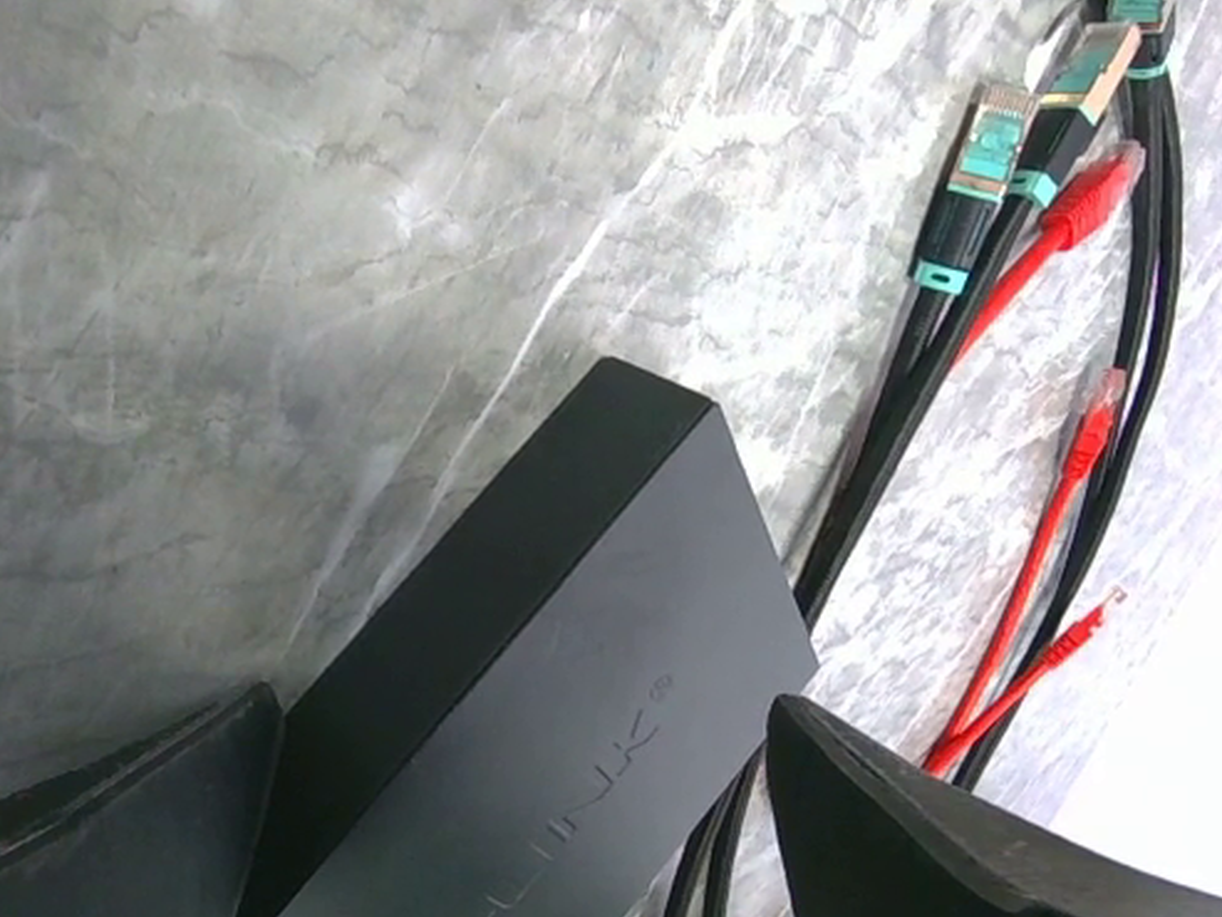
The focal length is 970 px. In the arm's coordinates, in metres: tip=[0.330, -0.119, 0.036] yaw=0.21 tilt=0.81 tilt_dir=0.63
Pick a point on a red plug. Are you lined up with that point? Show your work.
Red plug: at (1101, 189)
Spot straight below the gripper: (497, 699)
Gap right in the image: about 0.225 m
Gap up in the image: about 0.046 m
Image right, in the arm's axes = (cos(yaw), sin(yaw)) = (cos(0.21), sin(0.21)) = (0.978, 0.208)
Image up, in the arm's axes = (-sin(yaw), cos(yaw)) = (-0.208, 0.978)
Move = gap right * image right + gap up * image up = 0.225 * (0.978, 0.208) + 0.046 * (-0.208, 0.978) = (0.210, 0.092) m
New position = tip + move = (0.330, -0.119) + (0.210, 0.092) = (0.540, -0.027) m
Distance to move = sqrt(0.210^2 + 0.092^2) = 0.229 m
Lined up (within 0.02 m)? 0.229 >= 0.02, so no
